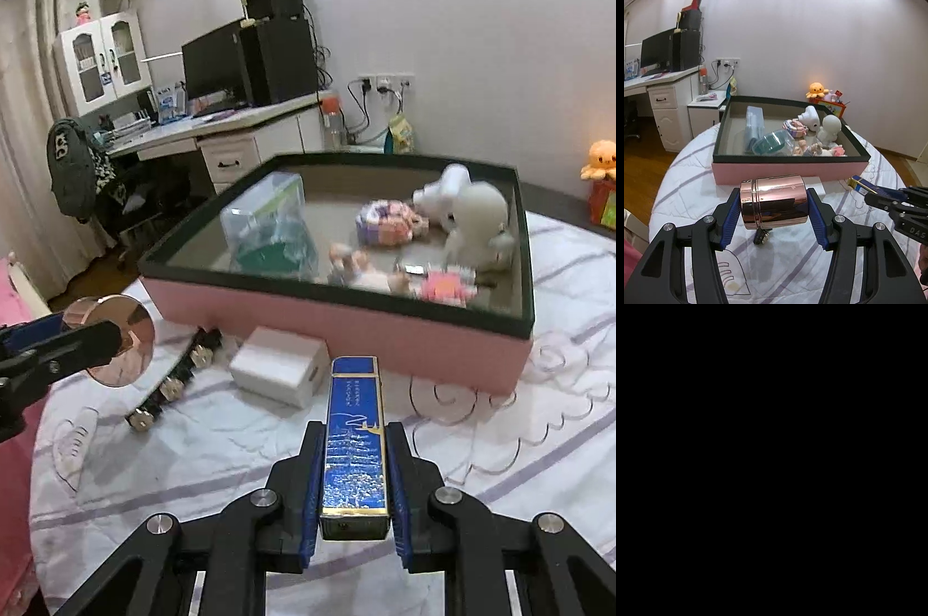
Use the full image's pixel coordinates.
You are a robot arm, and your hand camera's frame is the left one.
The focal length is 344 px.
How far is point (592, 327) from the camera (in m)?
0.20
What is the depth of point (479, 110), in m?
0.97
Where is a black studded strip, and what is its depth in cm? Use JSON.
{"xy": [173, 385], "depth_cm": 20.1}
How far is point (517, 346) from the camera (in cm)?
15.6
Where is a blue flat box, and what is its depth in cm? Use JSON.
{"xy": [355, 444], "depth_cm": 9.6}
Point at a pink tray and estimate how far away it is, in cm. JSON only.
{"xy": [337, 328], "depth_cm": 19.1}
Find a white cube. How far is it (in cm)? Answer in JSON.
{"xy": [279, 371], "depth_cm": 18.9}
